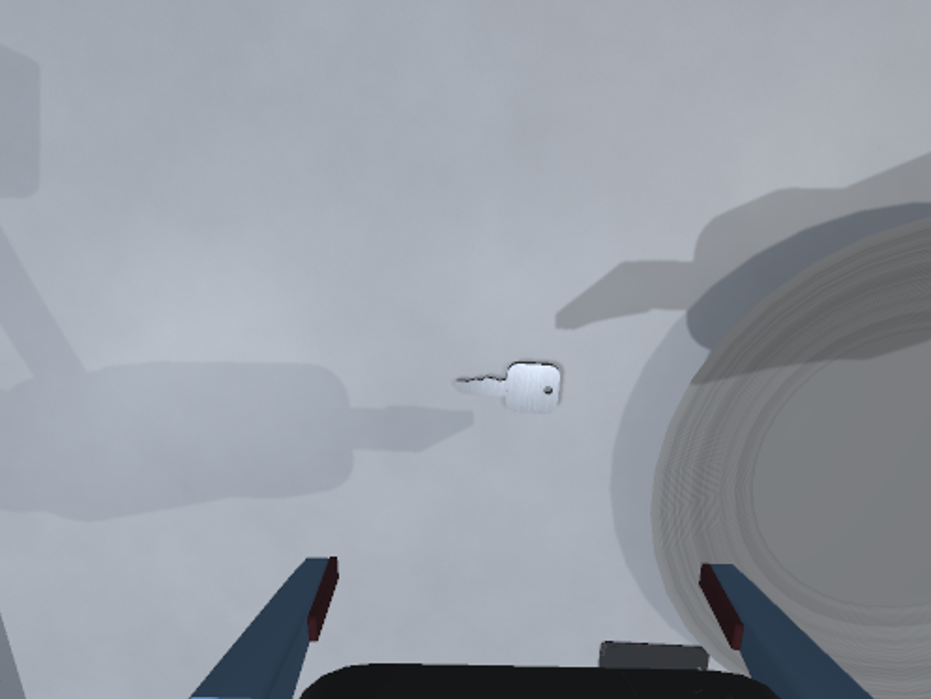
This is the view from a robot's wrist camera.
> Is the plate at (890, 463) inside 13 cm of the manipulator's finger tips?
no
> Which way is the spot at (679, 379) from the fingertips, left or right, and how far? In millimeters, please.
right 77 mm
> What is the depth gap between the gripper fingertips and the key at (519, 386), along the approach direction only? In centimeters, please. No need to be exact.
approx. 11 cm
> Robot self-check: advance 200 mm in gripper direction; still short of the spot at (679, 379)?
no
